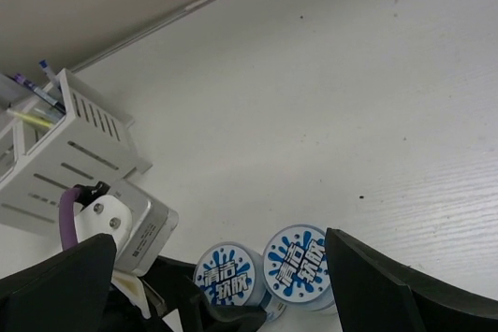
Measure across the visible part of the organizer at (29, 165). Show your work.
Actual size: about 21.4 cm
Edge pixels: (0, 222), (116, 108)
Apparent size = sqrt((116 - 0)^2 + (222 - 108)^2) = 163 px
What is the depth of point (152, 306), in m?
0.219
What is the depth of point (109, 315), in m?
0.230
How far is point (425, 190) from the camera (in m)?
0.322
